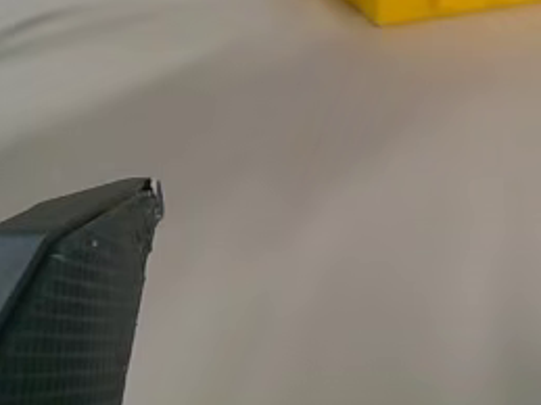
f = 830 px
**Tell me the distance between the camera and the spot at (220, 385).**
Roughly 225 millimeters

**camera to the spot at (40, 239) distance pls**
Roughly 80 millimeters

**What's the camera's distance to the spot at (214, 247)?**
Roughly 271 millimeters

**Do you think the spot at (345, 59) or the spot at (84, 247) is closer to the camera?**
The spot at (84, 247)

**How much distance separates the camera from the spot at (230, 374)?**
Roughly 228 millimeters

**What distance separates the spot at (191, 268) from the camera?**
Roughly 264 millimeters

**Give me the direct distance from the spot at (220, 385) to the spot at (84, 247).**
Roughly 149 millimeters

